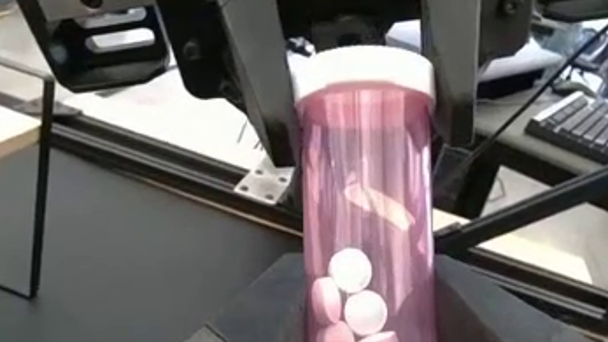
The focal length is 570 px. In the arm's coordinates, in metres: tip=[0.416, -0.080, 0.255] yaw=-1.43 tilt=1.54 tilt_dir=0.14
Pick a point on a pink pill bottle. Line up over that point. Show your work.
Pink pill bottle: pixel (368, 246)
Going straight down, the gripper lands at: (360, 286)
Gap right in the image ≈ -0.004 m
Gap up in the image ≈ -0.012 m (measured in the arm's xy plane; from this camera angle, the point appears above the landing spot)
Image right, in the arm's axes = (cos(yaw), sin(yaw)) = (cos(-1.43), sin(-1.43)) = (0.140, -0.990)
Image up, in the arm's axes = (-sin(yaw), cos(yaw)) = (0.990, 0.140)
Move = gap right * image right + gap up * image up = -0.004 * (0.140, -0.990) + (-0.012) * (0.990, 0.140) = (-0.012, 0.002) m
Goal = tip + move = (0.416, -0.080) + (-0.012, 0.002) = (0.404, -0.078) m
Distance to move = sqrt((-0.012)^2 + 0.002^2) = 0.012 m
Lined up already (within 0.02 m)? 0.012 < 0.02, so yes
